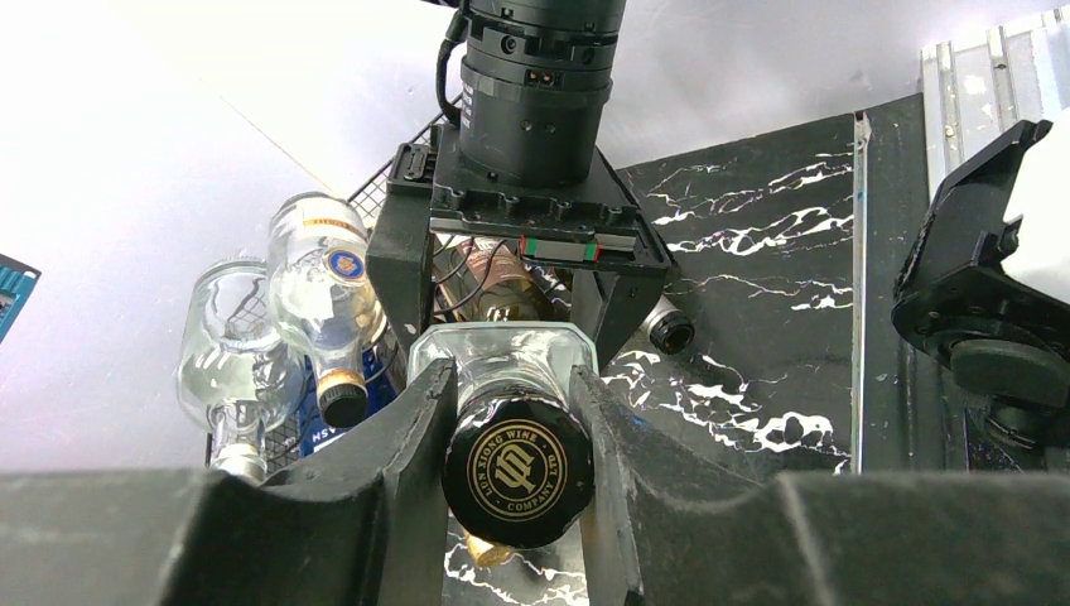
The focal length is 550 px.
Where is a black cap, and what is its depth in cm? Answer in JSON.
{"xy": [517, 474], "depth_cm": 10.4}
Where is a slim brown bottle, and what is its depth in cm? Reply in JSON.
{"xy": [510, 299], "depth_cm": 43.5}
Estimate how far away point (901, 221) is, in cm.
37.1
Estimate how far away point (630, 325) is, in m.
0.231
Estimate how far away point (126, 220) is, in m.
0.640
